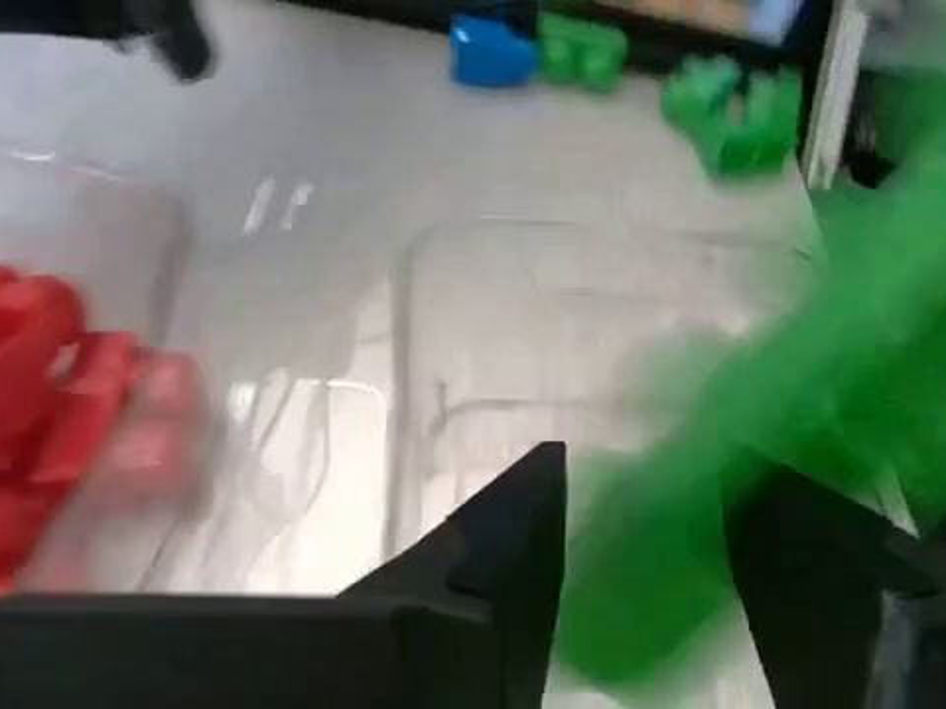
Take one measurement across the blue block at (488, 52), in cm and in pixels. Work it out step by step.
Physical size ≈ 5.7 cm
Edges: (452, 52), (535, 52)
Size in the image = 535 - 452 = 83 px
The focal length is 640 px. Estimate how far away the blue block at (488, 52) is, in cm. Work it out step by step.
Depth = focal length × physical size / size in the image = 640 × 5.7 / 83 = 44.0 cm
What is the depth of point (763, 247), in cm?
42.3
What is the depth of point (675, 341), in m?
0.359
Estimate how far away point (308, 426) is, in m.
0.284
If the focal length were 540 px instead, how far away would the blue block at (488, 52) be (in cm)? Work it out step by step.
Depth = focal length × physical size / size in the image = 540 × 5.7 / 83 = 37.1 cm
